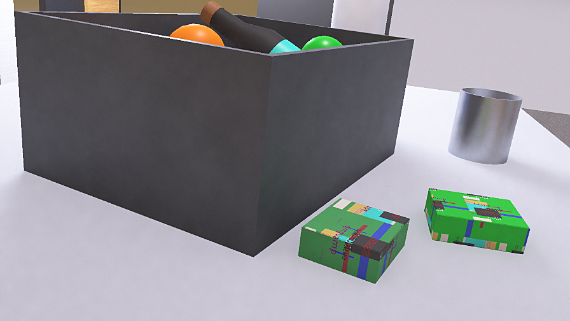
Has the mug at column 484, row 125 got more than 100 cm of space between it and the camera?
no
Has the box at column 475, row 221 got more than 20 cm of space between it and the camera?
yes
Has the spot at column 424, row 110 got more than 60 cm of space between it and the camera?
yes
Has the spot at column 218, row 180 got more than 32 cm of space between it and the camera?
yes
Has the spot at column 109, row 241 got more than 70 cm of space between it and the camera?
no
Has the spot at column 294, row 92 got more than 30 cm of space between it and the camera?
yes
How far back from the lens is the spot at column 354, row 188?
about 61.7 cm
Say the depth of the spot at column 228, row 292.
about 38.4 cm
